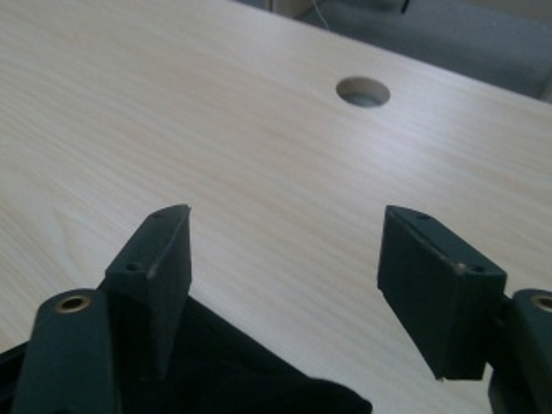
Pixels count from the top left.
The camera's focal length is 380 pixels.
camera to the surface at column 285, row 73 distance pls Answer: approximately 0.368 m
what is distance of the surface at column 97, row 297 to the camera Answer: approximately 0.064 m
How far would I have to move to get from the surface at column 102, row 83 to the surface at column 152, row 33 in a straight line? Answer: approximately 0.100 m
